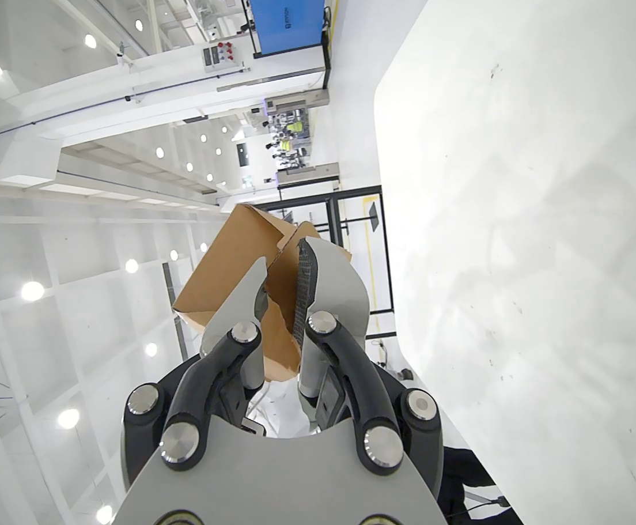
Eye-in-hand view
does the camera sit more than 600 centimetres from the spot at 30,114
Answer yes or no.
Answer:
No
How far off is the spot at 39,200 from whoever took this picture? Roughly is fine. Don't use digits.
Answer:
Two hundred ninety-one centimetres
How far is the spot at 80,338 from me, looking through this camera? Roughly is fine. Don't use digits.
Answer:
Three hundred seventeen centimetres
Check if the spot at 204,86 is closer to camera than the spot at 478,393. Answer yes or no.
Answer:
No
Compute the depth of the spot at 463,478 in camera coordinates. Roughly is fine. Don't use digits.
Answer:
Ninety-eight centimetres
